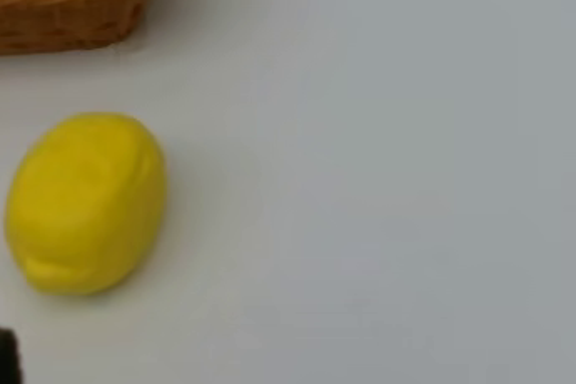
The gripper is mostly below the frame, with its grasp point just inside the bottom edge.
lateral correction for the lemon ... 11 cm to the left
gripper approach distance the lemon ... 26 cm
